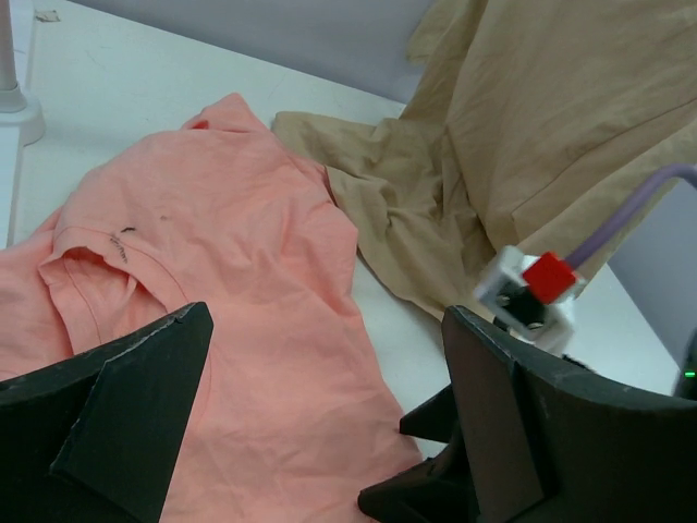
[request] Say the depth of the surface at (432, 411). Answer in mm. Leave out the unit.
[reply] 313
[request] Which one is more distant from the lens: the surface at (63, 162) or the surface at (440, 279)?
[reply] surface at (440, 279)
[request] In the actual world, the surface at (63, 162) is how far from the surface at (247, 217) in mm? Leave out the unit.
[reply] 174
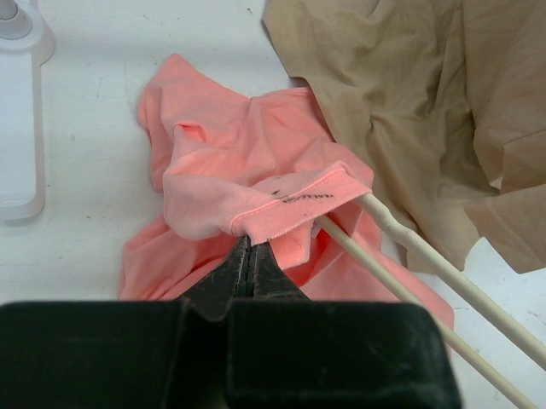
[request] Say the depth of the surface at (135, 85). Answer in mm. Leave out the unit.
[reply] 358
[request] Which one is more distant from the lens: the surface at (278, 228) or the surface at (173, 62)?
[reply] surface at (173, 62)
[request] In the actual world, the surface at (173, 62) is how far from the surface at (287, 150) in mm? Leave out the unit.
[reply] 150
